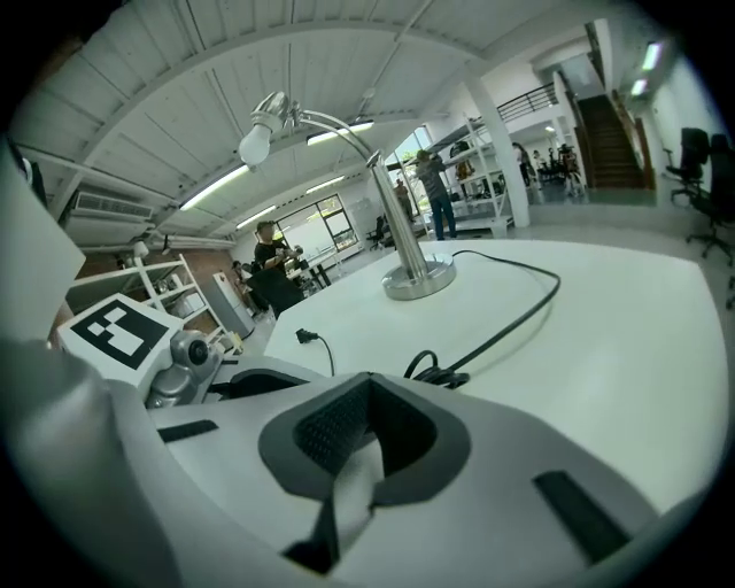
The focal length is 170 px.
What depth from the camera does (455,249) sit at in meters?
0.41

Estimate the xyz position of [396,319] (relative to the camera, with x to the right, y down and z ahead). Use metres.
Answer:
(0.042, 0.045, 0.259)

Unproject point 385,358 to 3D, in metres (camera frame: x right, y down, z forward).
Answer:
(0.020, 0.082, 0.199)

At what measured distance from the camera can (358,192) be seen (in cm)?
489.2

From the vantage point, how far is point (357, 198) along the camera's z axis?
4937mm

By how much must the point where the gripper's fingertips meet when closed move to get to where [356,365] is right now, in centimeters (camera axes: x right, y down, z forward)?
(-0.8, 4.2, 10.1)

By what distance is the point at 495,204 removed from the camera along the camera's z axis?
6.854 ft

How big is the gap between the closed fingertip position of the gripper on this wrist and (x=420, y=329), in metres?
0.13

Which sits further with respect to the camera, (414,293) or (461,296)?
(414,293)

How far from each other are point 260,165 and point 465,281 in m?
4.07

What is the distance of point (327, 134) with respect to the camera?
2128 mm

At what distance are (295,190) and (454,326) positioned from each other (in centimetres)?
543.6

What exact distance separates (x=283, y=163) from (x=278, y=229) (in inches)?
87.15

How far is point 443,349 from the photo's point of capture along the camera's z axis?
171mm

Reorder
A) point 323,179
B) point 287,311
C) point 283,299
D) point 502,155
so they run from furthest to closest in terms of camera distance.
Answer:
point 323,179 → point 502,155 → point 283,299 → point 287,311

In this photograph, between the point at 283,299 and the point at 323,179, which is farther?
the point at 323,179

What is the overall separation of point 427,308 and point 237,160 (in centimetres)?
359.7

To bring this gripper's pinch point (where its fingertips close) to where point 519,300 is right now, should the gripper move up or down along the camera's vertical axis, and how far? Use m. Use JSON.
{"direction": "up", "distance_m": 0.041}

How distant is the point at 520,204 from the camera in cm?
203.1

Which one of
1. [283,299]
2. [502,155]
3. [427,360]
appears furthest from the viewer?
[502,155]

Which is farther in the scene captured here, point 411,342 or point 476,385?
point 411,342

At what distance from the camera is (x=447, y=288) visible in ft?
0.88

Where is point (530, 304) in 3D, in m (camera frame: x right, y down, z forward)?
(0.185, 0.017, 0.156)

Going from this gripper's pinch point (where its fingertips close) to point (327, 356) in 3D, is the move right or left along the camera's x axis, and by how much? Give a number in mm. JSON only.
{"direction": "left", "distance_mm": 55}

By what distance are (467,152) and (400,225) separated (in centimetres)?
296.4

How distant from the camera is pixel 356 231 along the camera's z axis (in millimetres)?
5215

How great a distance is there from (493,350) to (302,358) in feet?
0.89
